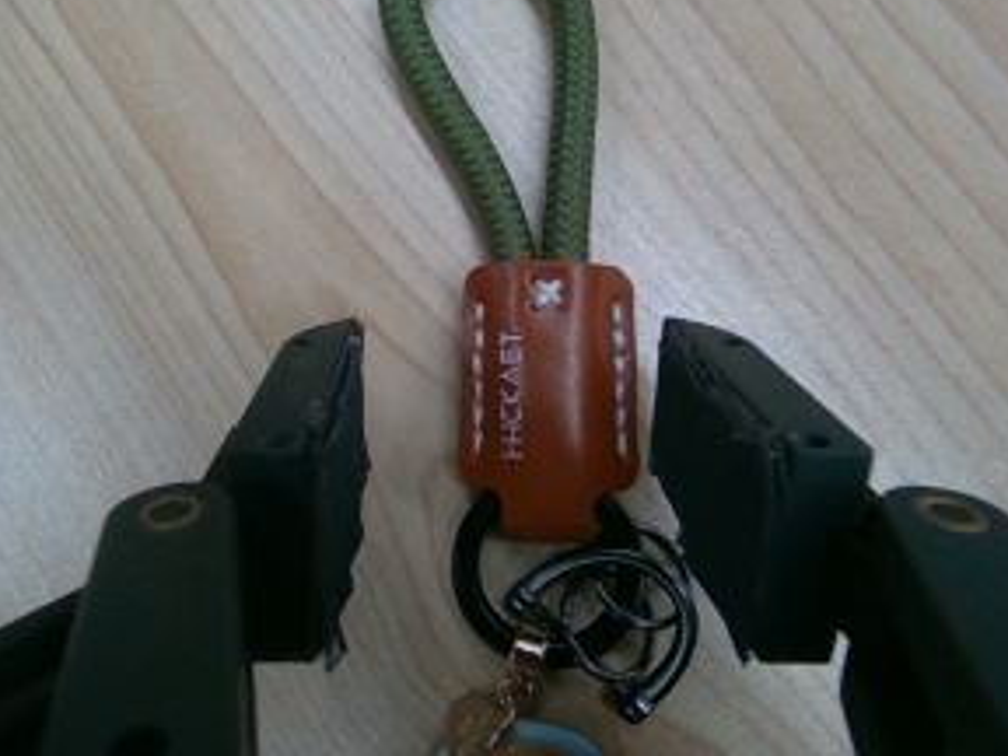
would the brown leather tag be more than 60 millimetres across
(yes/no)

no

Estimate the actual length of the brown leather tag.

39 millimetres

